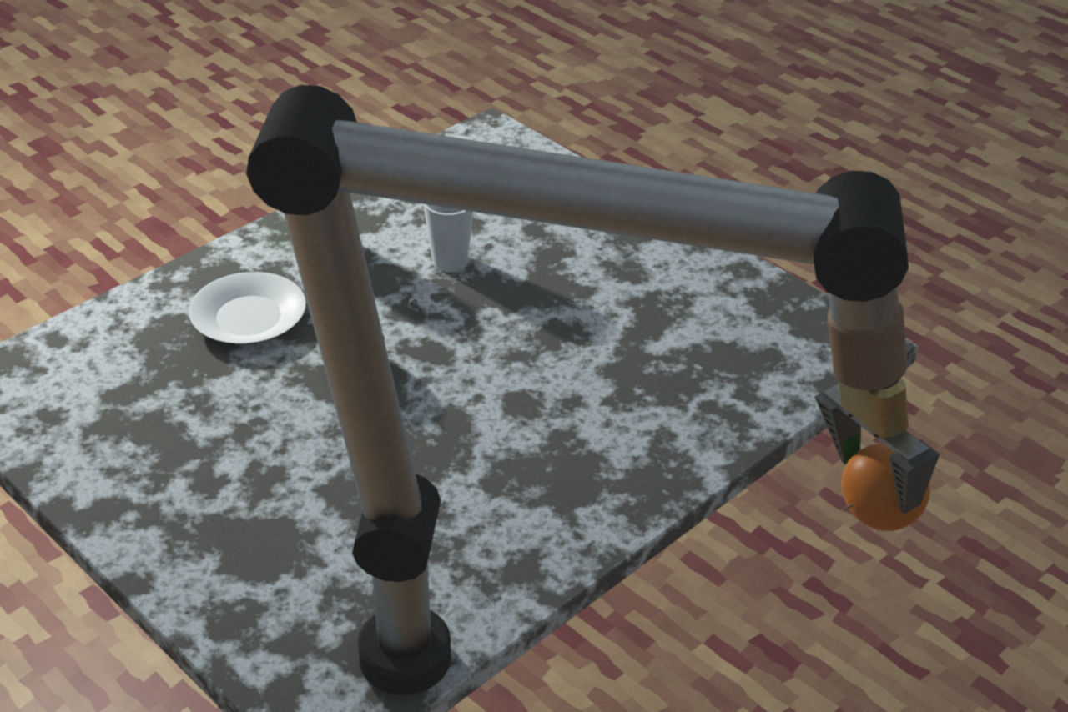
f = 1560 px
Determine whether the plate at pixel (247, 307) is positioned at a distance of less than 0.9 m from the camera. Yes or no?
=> no
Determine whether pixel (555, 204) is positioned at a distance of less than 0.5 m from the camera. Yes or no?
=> no
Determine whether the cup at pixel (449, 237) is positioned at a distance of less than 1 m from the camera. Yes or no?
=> no
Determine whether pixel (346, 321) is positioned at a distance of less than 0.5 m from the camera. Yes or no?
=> no
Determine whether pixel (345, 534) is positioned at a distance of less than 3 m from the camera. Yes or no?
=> yes
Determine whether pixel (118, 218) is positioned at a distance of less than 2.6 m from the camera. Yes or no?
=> no
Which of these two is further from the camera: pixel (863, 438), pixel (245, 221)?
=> pixel (245, 221)
